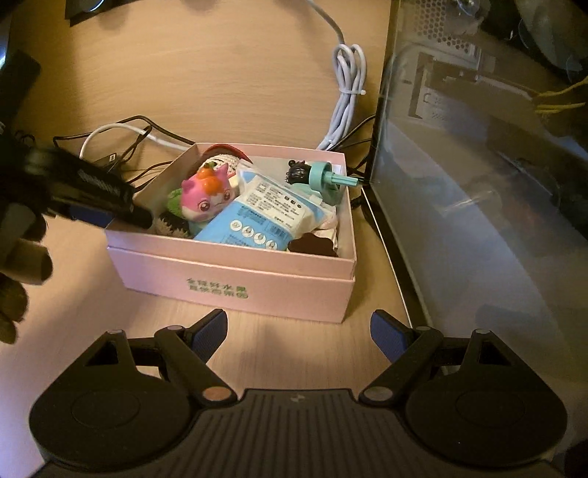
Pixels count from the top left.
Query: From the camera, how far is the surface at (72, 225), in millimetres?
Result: 294mm
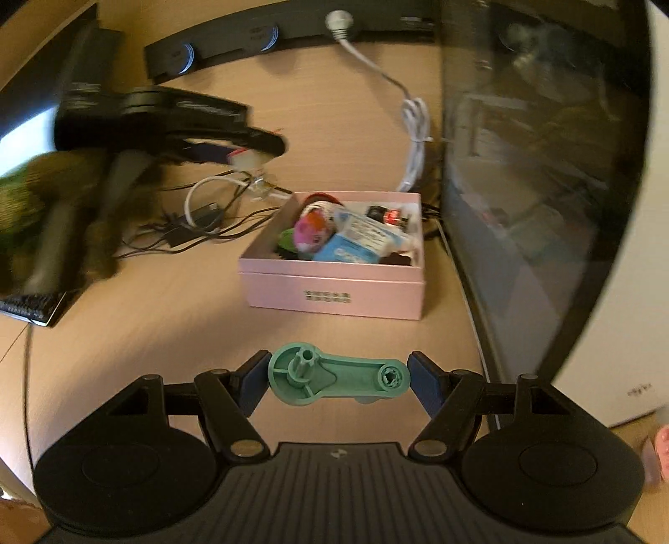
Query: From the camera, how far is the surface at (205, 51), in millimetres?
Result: 380mm
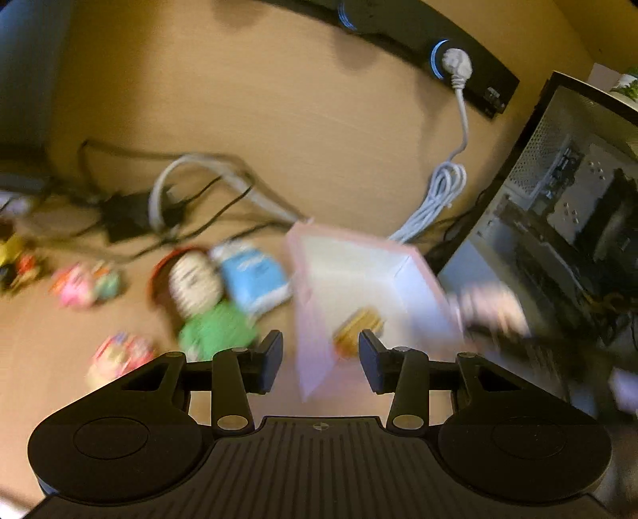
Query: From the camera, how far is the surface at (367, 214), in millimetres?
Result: 452mm
